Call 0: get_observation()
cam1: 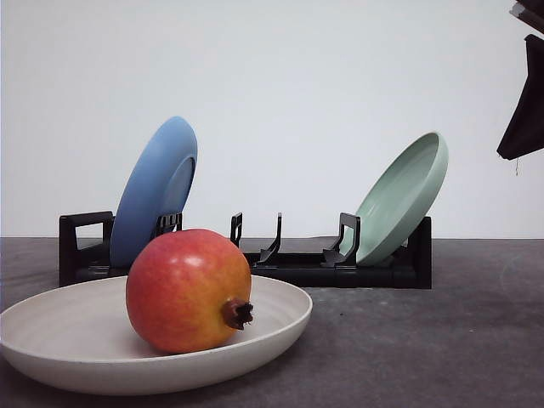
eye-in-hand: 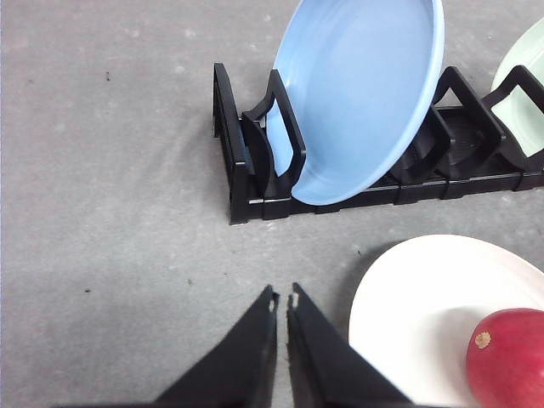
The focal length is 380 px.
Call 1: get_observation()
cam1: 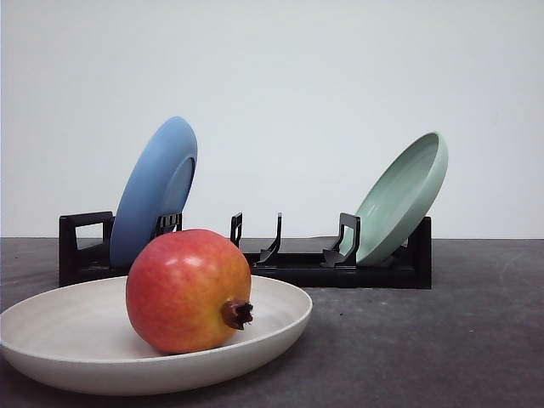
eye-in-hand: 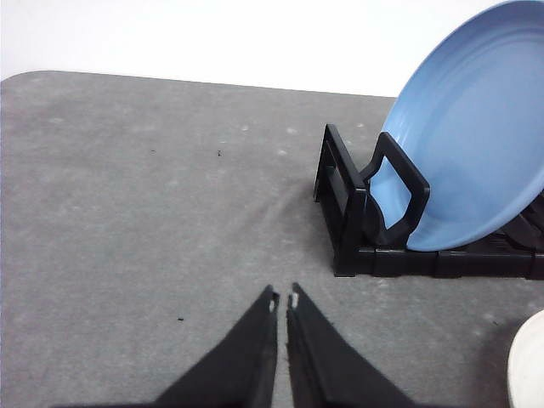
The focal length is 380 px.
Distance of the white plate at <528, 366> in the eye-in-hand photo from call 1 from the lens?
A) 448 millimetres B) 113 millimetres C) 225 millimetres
C) 225 millimetres

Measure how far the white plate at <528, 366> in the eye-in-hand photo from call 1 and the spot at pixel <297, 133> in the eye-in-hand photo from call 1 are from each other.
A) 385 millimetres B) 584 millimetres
A) 385 millimetres

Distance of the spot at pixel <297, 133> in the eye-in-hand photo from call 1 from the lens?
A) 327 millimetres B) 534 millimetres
B) 534 millimetres

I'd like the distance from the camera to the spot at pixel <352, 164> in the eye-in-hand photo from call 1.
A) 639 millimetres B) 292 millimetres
B) 292 millimetres

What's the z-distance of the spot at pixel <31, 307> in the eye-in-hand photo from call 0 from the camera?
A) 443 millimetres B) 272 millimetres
B) 272 millimetres

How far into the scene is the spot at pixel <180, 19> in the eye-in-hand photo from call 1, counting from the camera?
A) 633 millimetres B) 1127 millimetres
A) 633 millimetres

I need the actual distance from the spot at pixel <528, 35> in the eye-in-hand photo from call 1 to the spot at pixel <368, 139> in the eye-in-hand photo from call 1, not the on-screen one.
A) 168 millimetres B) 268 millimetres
B) 268 millimetres

